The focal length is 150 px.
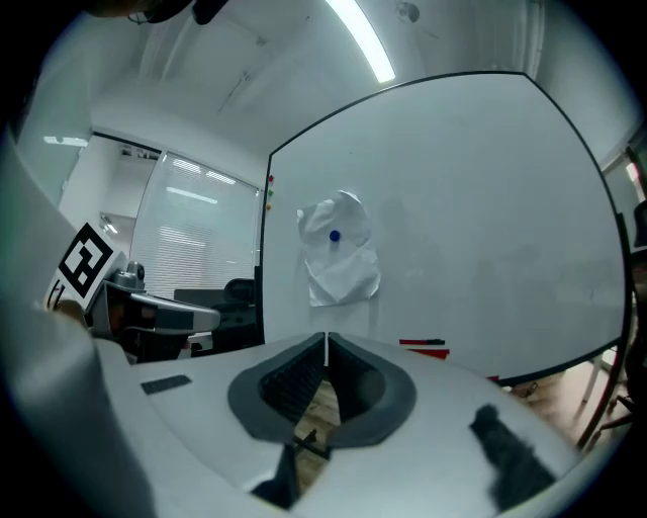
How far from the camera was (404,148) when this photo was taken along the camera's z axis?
1.061 ft

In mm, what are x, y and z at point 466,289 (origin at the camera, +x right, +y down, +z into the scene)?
(274, 62, 232)

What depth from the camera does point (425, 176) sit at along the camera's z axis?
0.294m

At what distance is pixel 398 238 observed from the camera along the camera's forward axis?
1.047 ft

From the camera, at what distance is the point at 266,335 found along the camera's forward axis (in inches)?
20.99

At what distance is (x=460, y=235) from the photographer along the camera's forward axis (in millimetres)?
247

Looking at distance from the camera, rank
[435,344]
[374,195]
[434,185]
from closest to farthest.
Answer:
1. [435,344]
2. [434,185]
3. [374,195]

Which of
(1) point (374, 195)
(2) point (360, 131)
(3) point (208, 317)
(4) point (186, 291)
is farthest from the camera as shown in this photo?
(4) point (186, 291)

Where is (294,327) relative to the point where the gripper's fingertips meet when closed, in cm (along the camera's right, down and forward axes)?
(-9.1, 16.7, 34.9)

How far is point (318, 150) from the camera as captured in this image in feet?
1.612

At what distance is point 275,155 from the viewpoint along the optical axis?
0.654 meters

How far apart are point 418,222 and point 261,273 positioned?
0.555m

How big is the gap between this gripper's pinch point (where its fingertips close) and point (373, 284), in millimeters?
256

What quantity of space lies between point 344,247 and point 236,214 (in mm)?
1883

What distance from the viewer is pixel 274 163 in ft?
2.116

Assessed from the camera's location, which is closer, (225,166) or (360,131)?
(360,131)

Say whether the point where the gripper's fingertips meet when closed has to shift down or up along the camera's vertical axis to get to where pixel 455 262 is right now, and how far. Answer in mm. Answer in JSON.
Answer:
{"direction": "up", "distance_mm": 44}

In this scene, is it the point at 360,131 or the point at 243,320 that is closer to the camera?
the point at 360,131

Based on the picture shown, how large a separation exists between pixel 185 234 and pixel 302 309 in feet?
5.418

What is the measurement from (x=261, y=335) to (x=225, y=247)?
1484 millimetres

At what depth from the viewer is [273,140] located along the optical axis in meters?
2.296

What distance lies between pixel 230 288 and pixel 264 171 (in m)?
2.062

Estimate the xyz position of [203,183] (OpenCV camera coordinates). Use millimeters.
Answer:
(-1430, -875, 1407)

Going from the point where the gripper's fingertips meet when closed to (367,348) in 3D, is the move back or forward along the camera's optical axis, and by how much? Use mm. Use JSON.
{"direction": "back", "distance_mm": 27}

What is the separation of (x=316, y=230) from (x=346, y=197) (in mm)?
125

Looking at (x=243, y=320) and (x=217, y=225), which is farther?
(x=217, y=225)

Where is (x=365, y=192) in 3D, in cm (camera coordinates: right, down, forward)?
(10.4, -17.1, 37.5)
